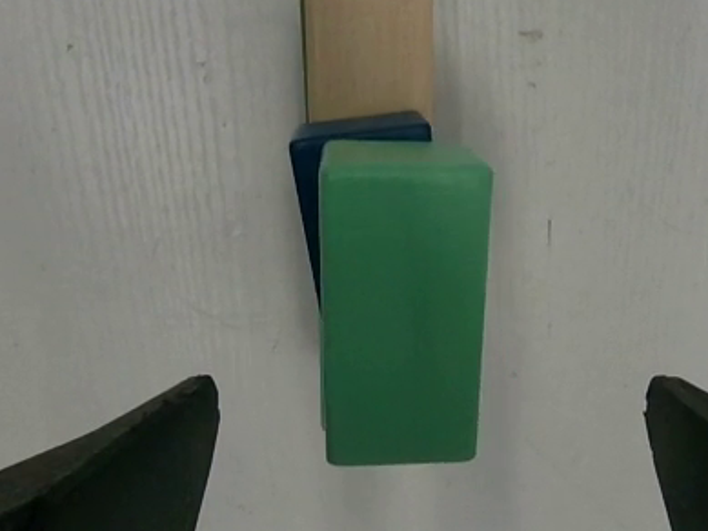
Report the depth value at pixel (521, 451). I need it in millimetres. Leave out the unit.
250

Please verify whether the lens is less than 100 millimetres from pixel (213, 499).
No.

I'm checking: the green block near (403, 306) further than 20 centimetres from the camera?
No.

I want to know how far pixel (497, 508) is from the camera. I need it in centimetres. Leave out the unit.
25.7

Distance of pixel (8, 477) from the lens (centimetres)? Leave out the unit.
9.7

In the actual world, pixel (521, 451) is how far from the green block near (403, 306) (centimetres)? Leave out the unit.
14.8

